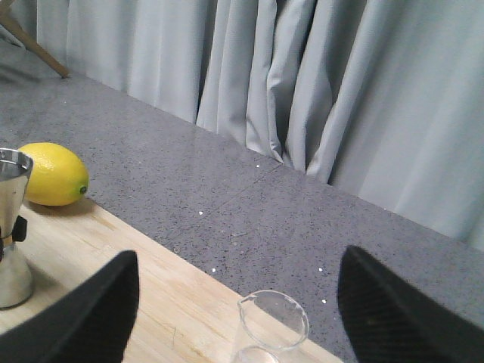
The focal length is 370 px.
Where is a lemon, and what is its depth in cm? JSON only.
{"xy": [59, 178], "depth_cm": 37.5}
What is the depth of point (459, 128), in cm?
50.2
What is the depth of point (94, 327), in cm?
8.3
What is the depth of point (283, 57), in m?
0.572
